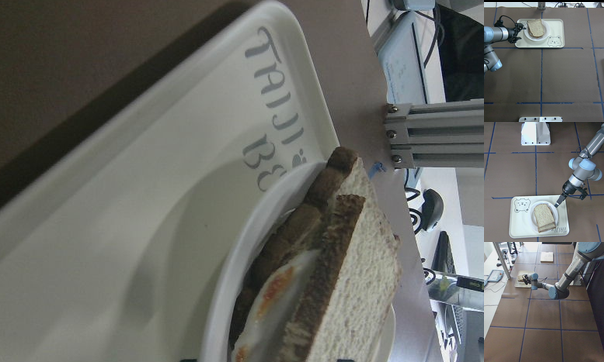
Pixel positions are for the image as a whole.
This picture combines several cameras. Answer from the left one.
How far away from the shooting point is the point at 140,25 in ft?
0.509

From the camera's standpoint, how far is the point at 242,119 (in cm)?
20.9

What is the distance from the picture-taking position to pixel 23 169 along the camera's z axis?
124 millimetres

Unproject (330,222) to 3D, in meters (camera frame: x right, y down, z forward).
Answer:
(0.047, 0.022, 0.193)

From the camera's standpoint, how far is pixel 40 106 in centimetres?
12.7

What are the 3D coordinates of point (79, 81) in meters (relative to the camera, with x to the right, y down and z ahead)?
(-0.062, -0.038, 0.137)

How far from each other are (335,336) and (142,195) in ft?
0.394

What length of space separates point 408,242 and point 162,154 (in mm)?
398

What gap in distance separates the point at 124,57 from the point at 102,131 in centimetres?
3.6

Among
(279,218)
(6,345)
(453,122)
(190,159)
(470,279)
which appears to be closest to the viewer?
(6,345)

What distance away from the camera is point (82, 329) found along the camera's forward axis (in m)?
0.142

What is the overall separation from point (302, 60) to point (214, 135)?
0.306ft

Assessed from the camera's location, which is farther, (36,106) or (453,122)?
(453,122)

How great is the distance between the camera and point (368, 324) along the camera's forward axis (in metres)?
0.225

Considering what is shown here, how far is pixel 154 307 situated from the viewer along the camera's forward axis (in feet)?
0.550

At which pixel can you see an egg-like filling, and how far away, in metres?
(277,285), 0.191 metres

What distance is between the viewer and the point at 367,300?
21.7 centimetres

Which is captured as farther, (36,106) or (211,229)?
(211,229)
